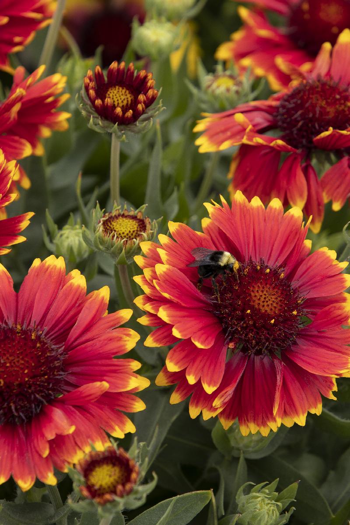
the depth at the bud with red tips at column 119, row 99?
1. 39cm
2. 23cm
3. 14cm
-> 1.
Which is more close to camera, the green flower bud at column 110, row 481 or the flower disc floret at column 258, row 309?
1. the flower disc floret
2. the green flower bud
-> 2.
Tell me how far into the scene the point at column 41, row 305 sits, measured from the camera.
1. 9cm
2. 5cm
3. 18cm
4. 36cm
-> 4.
whats closer to the camera the green leaf at column 155, row 179 or the small yellow center flower at column 107, row 474
1. the green leaf
2. the small yellow center flower
-> 2.
How far away does the green stem at column 115, row 170 sit from the point where this was shot?
1. 41cm
2. 69cm
3. 24cm
-> 1.
Judging by depth only, is the point at column 334, row 96 nearer to the viewer than the point at column 239, row 206?
1. Yes
2. No
-> 2.
What's the range from the camera to the point at column 101, row 358?
1. 35cm
2. 25cm
3. 17cm
4. 50cm
-> 1.
